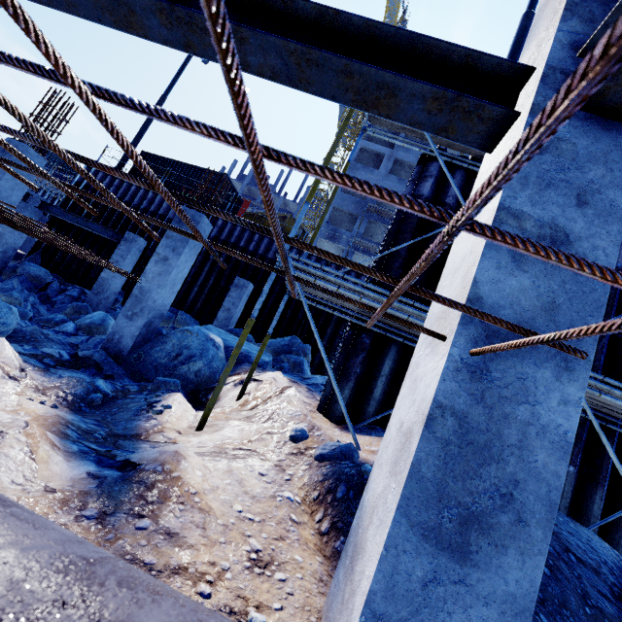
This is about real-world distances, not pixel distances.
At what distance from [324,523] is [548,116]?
3.08 meters

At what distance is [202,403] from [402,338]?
3.92 m

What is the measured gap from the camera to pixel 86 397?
4516 millimetres

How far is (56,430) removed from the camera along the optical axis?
9.23 feet

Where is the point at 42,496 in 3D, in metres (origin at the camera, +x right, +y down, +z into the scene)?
(-1.53, 1.05, 1.77)

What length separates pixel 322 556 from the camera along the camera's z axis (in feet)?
7.88

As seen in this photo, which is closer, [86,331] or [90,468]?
[90,468]

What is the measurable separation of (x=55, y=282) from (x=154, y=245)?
4220 millimetres

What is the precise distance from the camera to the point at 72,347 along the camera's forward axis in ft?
25.3

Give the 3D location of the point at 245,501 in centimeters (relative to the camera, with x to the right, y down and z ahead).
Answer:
(-52, 151, 245)

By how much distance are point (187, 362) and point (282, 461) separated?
12.9 ft

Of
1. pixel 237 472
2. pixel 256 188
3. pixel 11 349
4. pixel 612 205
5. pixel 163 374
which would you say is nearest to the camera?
pixel 612 205

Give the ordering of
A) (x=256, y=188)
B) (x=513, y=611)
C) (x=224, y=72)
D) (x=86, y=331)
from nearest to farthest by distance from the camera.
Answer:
(x=224, y=72)
(x=513, y=611)
(x=86, y=331)
(x=256, y=188)

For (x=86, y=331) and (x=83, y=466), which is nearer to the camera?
(x=83, y=466)

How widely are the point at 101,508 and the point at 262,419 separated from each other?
2.60 metres

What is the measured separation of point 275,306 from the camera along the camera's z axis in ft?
47.5

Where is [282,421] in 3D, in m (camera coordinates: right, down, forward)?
(-0.38, 1.47, 4.14)

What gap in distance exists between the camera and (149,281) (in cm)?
686

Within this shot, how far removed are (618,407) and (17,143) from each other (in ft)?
44.7

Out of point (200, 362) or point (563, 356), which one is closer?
point (563, 356)

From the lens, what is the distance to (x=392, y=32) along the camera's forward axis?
2.05m

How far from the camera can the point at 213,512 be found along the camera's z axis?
217 cm

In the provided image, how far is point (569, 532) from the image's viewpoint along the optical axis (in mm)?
3719
